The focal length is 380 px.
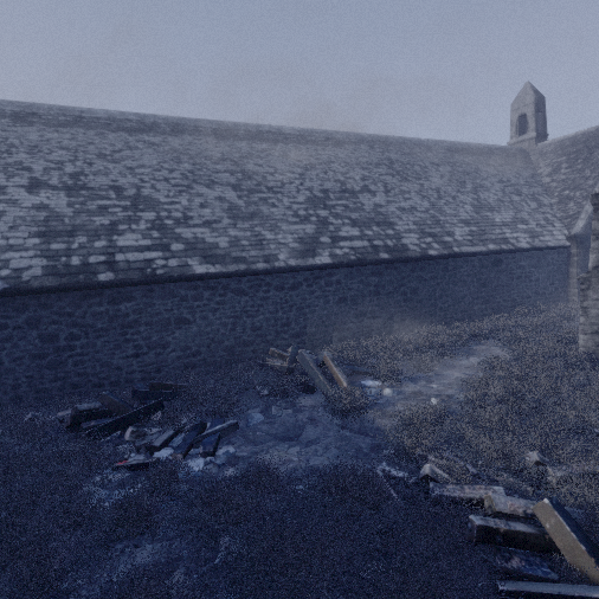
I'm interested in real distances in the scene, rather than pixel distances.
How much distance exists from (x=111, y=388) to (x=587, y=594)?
9.10 m

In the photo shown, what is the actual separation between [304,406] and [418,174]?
13422mm

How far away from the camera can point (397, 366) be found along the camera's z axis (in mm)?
9125

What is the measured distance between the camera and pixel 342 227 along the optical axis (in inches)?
495

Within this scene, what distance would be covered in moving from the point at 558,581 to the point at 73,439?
7.21 metres

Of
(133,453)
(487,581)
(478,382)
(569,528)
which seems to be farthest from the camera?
(478,382)

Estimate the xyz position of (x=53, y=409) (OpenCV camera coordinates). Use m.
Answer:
(-5.13, 2.28, 8.10)

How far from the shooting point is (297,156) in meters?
15.8

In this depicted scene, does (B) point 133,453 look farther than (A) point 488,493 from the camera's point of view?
Yes

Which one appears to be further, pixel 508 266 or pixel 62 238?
pixel 508 266

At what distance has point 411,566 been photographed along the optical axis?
3378 millimetres

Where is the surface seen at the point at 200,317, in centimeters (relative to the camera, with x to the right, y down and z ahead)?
(-254, 46, 987)

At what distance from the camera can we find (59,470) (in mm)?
5474

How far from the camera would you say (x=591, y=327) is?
29.4 feet

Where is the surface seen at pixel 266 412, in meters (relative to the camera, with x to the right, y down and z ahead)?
(-0.64, 2.24, 7.61)

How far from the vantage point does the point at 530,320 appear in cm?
1293

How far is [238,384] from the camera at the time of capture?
9.16m

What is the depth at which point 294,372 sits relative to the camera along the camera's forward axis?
361 inches

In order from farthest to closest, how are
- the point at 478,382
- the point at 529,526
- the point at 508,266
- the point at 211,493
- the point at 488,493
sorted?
the point at 508,266 > the point at 478,382 > the point at 211,493 > the point at 488,493 > the point at 529,526

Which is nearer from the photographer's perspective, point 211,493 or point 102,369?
point 211,493

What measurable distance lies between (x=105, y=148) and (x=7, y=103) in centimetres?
378

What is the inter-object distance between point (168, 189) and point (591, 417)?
11774 mm

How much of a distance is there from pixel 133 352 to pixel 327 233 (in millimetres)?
6616
